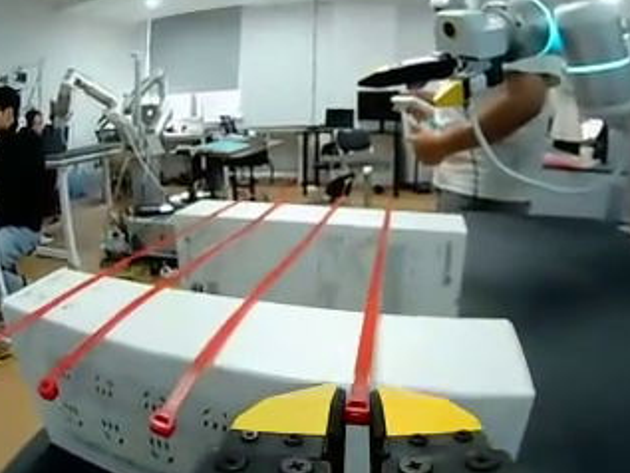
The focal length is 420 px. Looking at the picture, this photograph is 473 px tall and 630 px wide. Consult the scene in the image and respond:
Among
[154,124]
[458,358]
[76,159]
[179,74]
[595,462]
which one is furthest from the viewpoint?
[179,74]

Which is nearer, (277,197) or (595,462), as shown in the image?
(595,462)

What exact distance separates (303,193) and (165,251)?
2400mm

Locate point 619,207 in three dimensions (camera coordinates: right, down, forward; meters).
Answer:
(1.844, -0.149, 2.081)

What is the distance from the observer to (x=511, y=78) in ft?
2.57

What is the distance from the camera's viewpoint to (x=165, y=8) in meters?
4.80

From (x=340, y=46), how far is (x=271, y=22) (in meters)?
1.01

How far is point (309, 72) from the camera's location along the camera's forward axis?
506.4 cm

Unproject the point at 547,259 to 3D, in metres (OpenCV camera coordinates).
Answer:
(0.345, 0.039, 0.561)

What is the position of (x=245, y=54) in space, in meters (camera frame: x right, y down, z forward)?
(-0.972, -2.390, 5.182)

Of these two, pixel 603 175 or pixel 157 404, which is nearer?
pixel 157 404

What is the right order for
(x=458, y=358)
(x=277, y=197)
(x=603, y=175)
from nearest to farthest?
1. (x=458, y=358)
2. (x=603, y=175)
3. (x=277, y=197)

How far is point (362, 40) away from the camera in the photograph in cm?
476.9

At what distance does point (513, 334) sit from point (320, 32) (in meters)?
5.39

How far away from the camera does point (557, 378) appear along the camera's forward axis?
11.60 inches

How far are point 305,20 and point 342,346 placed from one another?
17.971 ft

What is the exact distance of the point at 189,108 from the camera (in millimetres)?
5566

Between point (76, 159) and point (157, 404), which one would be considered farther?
point (76, 159)

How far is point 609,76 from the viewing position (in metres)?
0.45

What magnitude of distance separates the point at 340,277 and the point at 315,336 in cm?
19.6

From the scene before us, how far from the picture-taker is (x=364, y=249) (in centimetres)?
36.4

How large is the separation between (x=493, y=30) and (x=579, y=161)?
4.876 ft

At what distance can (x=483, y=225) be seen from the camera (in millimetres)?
750
